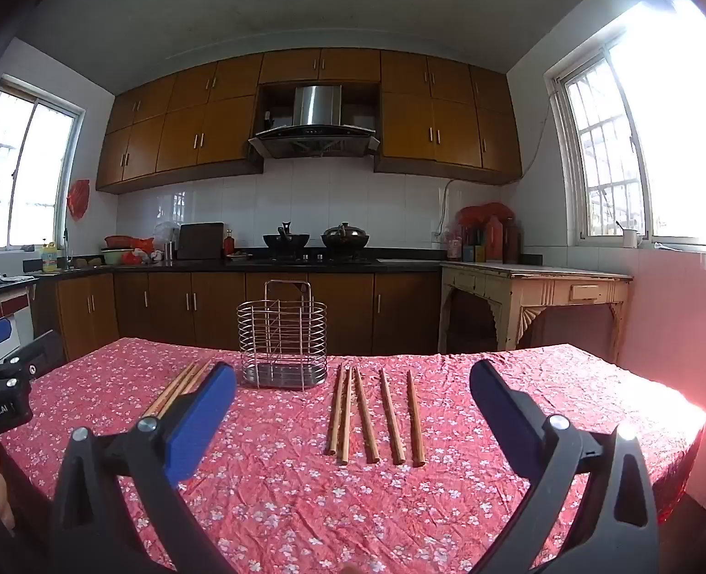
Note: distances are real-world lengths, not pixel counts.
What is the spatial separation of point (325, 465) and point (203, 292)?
63.31 inches

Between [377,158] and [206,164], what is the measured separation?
1.242 meters

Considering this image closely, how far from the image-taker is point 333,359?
573 millimetres

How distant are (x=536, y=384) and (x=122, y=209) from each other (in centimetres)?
322.7

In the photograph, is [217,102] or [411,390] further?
[217,102]

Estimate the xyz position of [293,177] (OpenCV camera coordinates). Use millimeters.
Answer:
(-473, -865, 2077)

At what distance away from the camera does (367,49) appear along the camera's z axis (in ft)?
5.252

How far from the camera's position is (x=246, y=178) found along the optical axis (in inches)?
81.20

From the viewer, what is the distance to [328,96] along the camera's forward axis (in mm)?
1707

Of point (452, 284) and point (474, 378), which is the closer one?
point (474, 378)

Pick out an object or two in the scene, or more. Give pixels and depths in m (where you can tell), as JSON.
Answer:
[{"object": "wire utensil holder", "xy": [282, 337]}, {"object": "red floral cloth", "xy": [287, 501], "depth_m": 0.200}]

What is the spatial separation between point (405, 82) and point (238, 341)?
214.1 centimetres

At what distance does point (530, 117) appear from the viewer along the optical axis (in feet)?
4.970

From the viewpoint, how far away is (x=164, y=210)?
2053 millimetres

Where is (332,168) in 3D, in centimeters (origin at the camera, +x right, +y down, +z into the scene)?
(-16.1, -93.0, 208.2)

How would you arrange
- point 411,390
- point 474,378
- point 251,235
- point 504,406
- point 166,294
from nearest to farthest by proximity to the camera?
point 504,406 < point 474,378 < point 411,390 < point 166,294 < point 251,235

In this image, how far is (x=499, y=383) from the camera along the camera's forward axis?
8.6cm

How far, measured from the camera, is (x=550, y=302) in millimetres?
835
